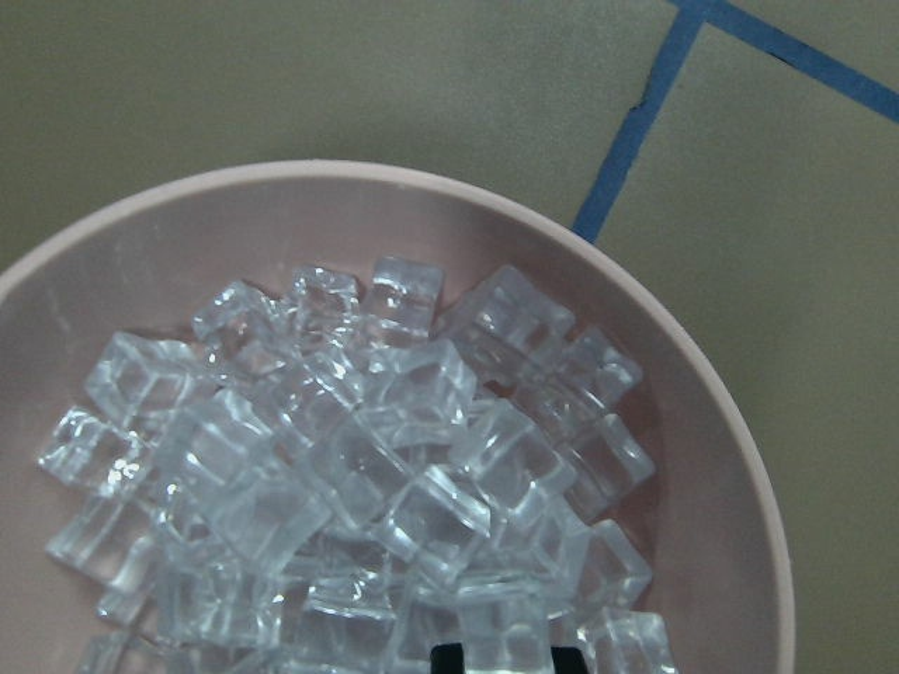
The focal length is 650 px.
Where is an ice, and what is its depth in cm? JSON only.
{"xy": [142, 379], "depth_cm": 18.0}
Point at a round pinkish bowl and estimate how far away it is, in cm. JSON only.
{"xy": [135, 266], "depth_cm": 15.5}
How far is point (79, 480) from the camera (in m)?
0.181
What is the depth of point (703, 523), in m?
0.166
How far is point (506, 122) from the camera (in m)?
0.237
